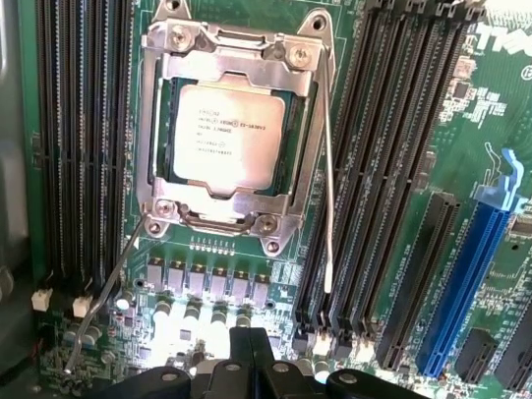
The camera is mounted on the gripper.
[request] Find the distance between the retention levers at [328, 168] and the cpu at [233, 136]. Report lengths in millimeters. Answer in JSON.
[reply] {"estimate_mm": 43}
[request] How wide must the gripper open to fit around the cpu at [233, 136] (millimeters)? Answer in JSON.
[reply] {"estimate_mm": 44}
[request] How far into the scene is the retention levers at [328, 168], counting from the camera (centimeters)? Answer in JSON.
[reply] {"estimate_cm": 16.3}
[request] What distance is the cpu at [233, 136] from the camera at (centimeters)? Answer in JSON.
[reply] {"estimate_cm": 15.8}
